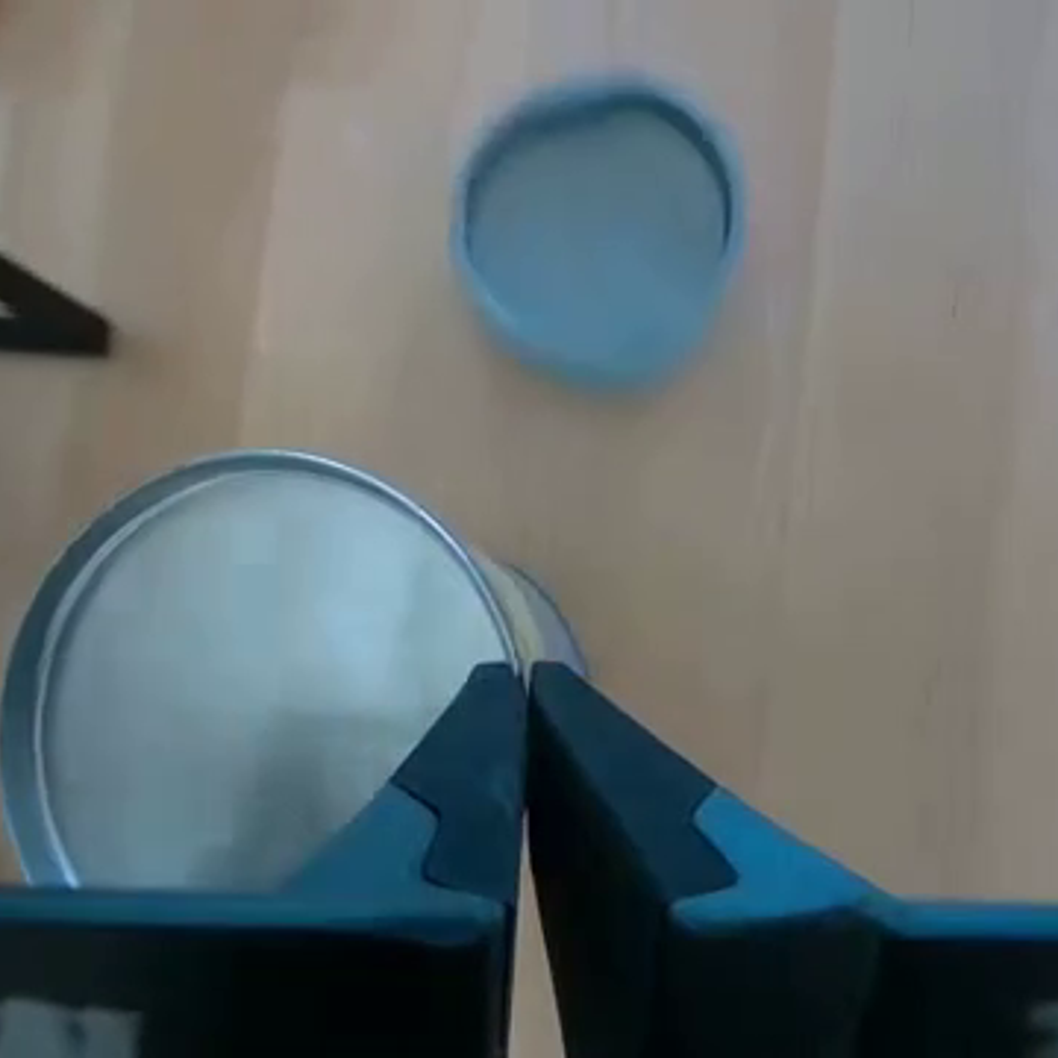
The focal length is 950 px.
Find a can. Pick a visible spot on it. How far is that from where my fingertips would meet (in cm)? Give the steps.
Where the fingertips would meet: pixel (516, 704), depth ≈ 11.0 cm
Can: pixel (265, 618), depth ≈ 12.4 cm
Forward = object depth - fingertip depth = 12.4 - 11.0 = 1.4 cm
Right of the fingertips ≈ -3.1 cm
Down from the fingertips ≈ -0.9 cm
Total distance = √(forward² + right² + down²) = √(1.4² + (-3.1)² + (-0.9)²) = 3.5 cm
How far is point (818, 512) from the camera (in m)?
0.229
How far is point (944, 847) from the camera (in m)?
0.219
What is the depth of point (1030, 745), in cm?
21.8
